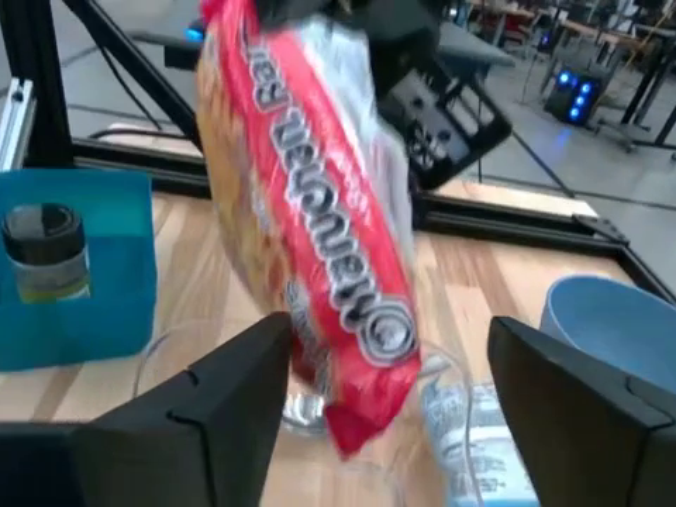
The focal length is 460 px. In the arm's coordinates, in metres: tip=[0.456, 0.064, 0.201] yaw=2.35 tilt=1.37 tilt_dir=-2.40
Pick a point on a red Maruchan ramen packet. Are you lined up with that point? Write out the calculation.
Red Maruchan ramen packet: at (307, 161)
Going straight down, the gripper lands at: (394, 334)
Offset right in the image ~ -0.026 m
Offset up in the image ~ 0.018 m
Image right, in the arm's axes = (cos(yaw), sin(yaw)) = (cos(2.35), sin(2.35)) = (-0.703, 0.711)
Image up, in the arm's axes = (-sin(yaw), cos(yaw)) = (-0.711, -0.703)
Move = offset right * image right + offset up * image up = -0.026 * (-0.703, 0.711) + 0.018 * (-0.711, -0.703) = (0.005, -0.031) m
New position = tip + move = (0.456, 0.064) + (0.005, -0.031) = (0.461, 0.033) m
Length of the move = sqrt(0.005**2 + (-0.031)**2) = 0.031 m
Lined up (within 0.02 m)? 0.031 >= 0.02, so no
